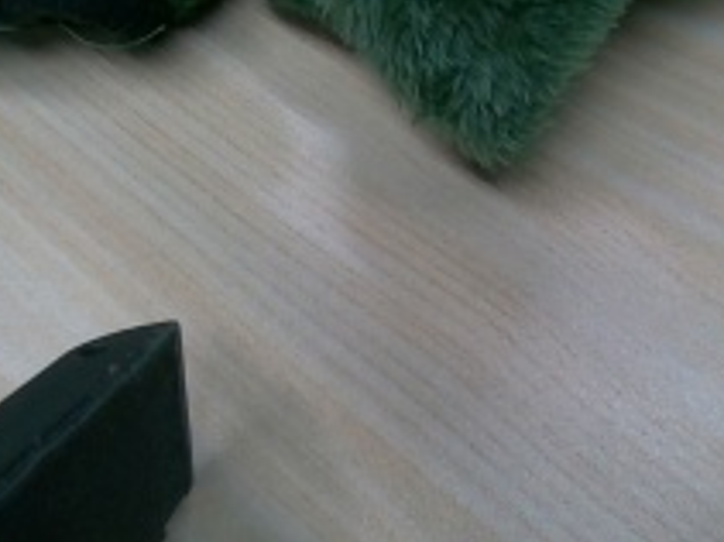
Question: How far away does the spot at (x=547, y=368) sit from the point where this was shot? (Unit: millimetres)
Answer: approximately 104 millimetres

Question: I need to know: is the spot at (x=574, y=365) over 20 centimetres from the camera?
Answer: nope

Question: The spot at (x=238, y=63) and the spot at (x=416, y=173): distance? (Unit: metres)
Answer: approximately 0.041 metres

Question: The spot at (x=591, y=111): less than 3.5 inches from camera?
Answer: nope

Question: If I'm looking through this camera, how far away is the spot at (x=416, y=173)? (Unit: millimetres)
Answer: approximately 123 millimetres

